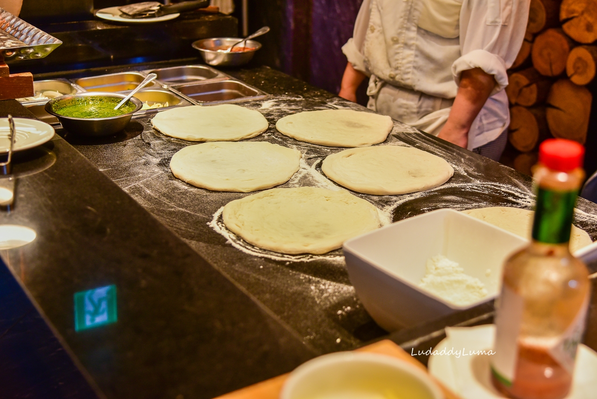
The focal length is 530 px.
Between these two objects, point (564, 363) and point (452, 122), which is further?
point (452, 122)

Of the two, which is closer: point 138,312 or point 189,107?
point 138,312

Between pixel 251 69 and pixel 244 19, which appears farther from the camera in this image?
pixel 244 19

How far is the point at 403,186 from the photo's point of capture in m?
1.81

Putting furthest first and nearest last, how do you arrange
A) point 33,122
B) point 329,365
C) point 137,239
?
point 33,122 → point 137,239 → point 329,365

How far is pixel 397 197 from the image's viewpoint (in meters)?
1.79

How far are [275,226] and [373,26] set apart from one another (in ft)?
5.73

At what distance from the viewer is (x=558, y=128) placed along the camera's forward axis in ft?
12.3

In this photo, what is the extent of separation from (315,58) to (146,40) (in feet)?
5.88

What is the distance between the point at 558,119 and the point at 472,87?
1.62 m

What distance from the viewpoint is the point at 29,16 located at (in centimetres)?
326

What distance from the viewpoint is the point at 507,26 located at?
242 cm

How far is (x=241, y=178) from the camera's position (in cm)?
187

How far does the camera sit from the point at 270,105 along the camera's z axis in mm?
2684

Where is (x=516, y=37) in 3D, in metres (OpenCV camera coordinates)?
(1.02, -0.76, 2.50)

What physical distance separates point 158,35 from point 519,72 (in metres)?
2.52

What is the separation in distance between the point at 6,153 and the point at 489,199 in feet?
4.93

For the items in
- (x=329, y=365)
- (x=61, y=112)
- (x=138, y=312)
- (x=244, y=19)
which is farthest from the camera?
(x=244, y=19)

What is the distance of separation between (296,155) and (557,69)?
8.06 ft

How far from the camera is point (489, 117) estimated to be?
276 cm

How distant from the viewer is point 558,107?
3.73 meters

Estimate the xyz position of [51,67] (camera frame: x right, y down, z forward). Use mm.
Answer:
(-1394, -743, 3012)

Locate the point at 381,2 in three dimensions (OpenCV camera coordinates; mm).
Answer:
(442, -1045, 2840)
